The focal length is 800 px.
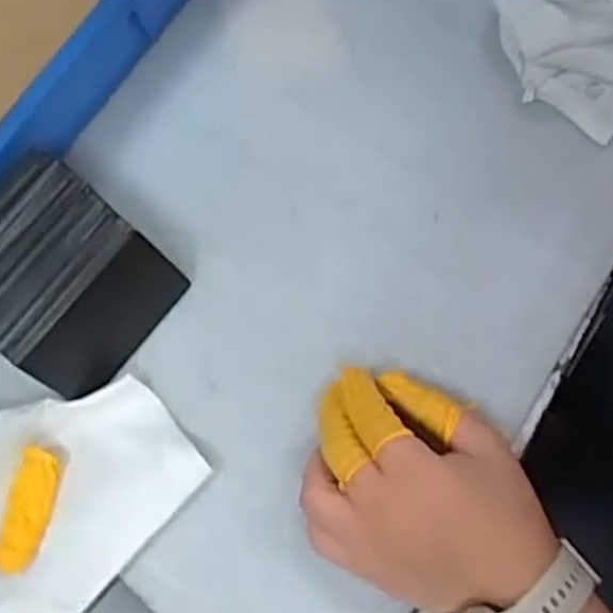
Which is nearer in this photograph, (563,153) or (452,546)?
(452,546)

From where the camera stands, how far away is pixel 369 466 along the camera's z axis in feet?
1.162

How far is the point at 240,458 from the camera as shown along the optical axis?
40.5 centimetres

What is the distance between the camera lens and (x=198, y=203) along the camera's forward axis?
1.436ft

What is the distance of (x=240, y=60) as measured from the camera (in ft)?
1.464

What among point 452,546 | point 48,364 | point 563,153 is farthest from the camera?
point 563,153

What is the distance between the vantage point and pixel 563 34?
0.409 meters

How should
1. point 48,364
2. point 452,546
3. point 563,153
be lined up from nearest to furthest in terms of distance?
point 452,546, point 48,364, point 563,153

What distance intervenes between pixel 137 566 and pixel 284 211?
0.192m

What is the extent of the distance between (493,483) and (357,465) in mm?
60

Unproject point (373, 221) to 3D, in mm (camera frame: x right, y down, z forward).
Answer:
(36, -46, 428)

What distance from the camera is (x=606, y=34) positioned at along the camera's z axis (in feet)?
1.319

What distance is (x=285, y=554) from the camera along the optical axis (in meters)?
0.390

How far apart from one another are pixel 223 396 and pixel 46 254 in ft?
0.371

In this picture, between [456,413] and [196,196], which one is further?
[196,196]

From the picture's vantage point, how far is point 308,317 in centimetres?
42.0

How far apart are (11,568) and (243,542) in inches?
4.26

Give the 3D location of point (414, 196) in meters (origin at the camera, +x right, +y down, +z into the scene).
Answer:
(0.058, -0.059, 0.429)

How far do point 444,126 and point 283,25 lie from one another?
11.1 cm

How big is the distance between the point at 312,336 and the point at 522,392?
0.356ft

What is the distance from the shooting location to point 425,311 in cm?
41.7

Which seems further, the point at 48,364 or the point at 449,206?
the point at 449,206

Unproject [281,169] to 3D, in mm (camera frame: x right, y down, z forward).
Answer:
(-14, -75, 435)
